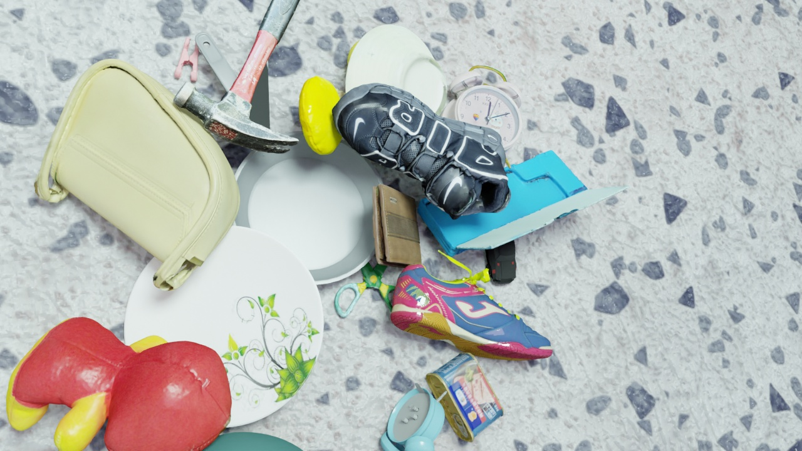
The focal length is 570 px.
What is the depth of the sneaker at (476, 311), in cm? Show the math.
Edge pixels: (391, 320), (550, 342)
True size across the line of sight ≈ 21.1 cm
Apparent size = √((550 − 391)² + (342 − 320)²) = 161 px
Depth = focal length × true size ÷ apparent size = 570 × 21.1 ÷ 161 = 74.7 cm
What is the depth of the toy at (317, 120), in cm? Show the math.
Edge pixels: (317, 76), (321, 155)
True size across the line of sight ≈ 9.7 cm
Apparent size = √((321 − 317)² + (155 − 76)²) = 79 px
Depth = focal length × true size ÷ apparent size = 570 × 9.7 ÷ 79 = 70.0 cm
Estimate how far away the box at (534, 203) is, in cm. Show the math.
Edge pixels: (447, 253), (622, 187)
True size across the line of sight ≈ 25.9 cm
Apparent size = √((622 − 447)² + (253 − 187)²) = 187 px
Depth = focal length × true size ÷ apparent size = 570 × 25.9 ÷ 187 = 78.9 cm
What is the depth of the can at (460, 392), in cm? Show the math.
Edge pixels: (445, 363), (483, 430)
True size across the line of sight ≈ 10.1 cm
Apparent size = √((483 − 445)² + (430 − 363)²) = 77 px
Depth = focal length × true size ÷ apparent size = 570 × 10.1 ÷ 77 = 74.8 cm
